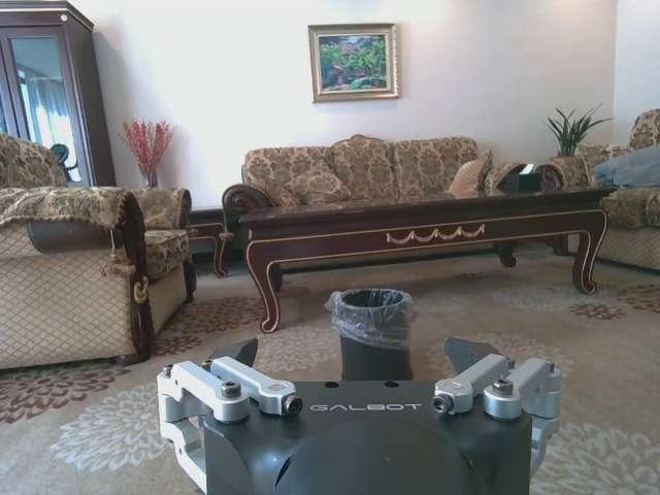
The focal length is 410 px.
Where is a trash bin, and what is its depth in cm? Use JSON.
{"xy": [372, 319], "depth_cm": 115.2}
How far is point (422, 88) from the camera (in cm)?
375.3
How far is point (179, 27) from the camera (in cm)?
343.2
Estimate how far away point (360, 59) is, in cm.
363.8
